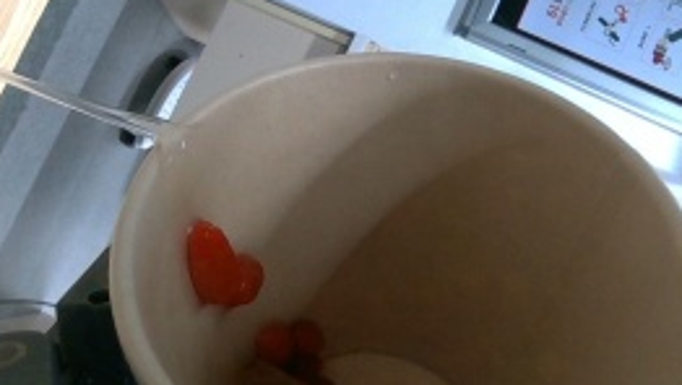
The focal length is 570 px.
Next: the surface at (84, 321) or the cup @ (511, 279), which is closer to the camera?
the surface at (84, 321)

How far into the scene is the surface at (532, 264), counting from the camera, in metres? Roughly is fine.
0.11 metres

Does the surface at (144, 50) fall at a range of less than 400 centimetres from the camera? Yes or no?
yes

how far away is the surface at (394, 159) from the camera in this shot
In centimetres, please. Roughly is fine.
12 centimetres

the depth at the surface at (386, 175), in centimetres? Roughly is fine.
12 centimetres

